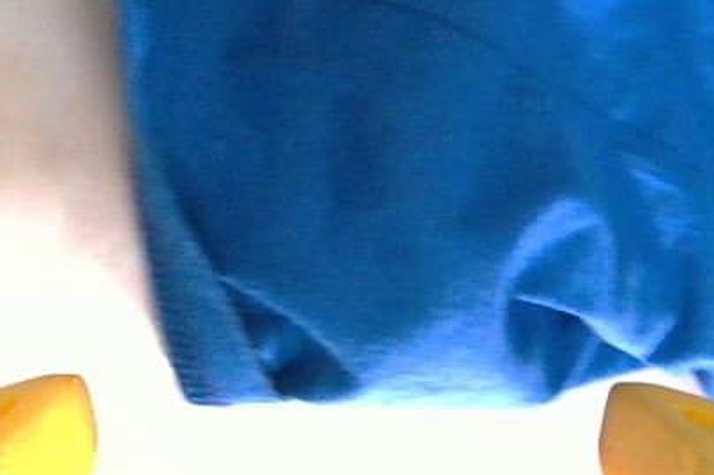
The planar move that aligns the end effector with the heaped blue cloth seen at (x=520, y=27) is 3.9 cm to the right and 3.0 cm up.
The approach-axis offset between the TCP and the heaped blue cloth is 8.5 cm.
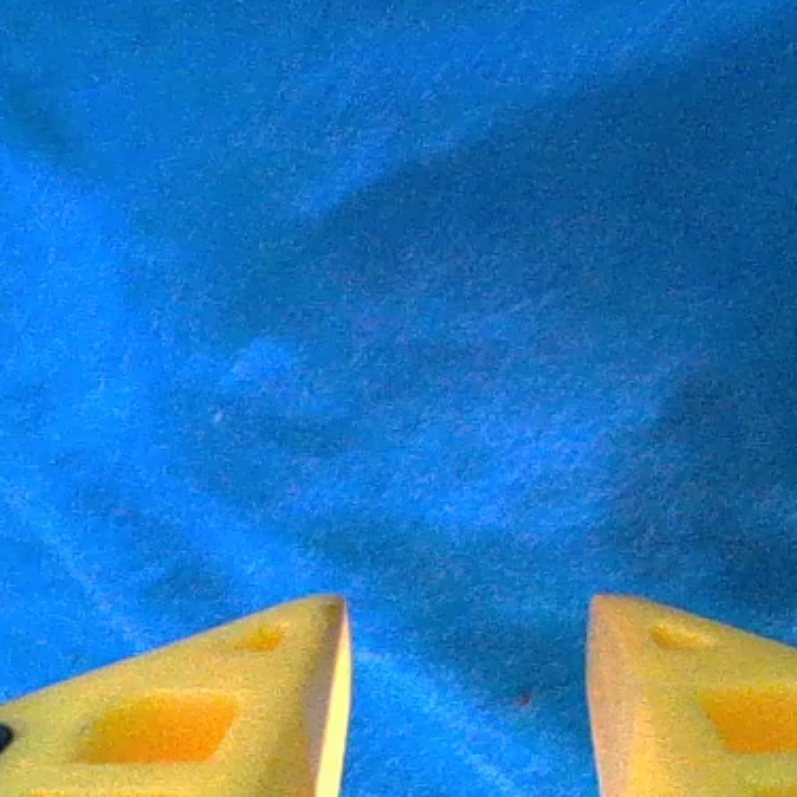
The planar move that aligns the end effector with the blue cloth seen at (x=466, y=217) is 0.0 cm to the left and 4.1 cm up.
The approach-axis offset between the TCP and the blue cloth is 2.4 cm.
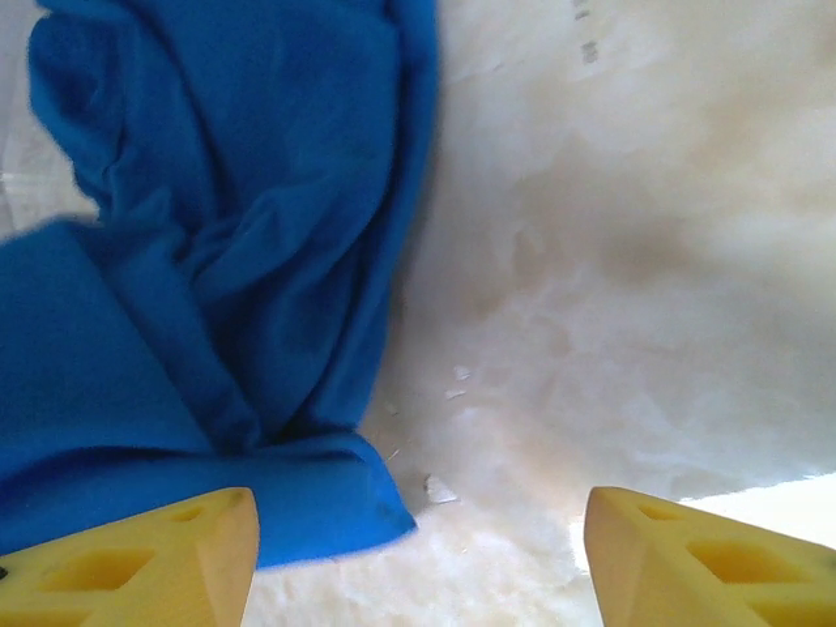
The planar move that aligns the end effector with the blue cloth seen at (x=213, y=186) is 12.0 cm to the left and 1.2 cm up.
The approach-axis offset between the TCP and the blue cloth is 23.7 cm.
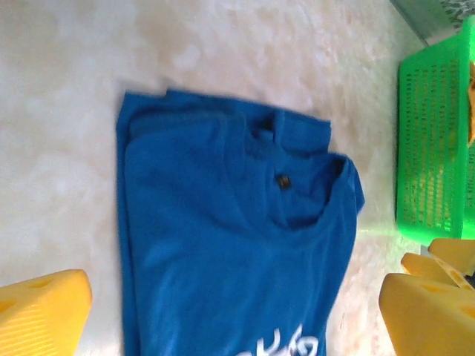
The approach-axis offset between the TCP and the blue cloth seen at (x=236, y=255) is 10.6 cm.
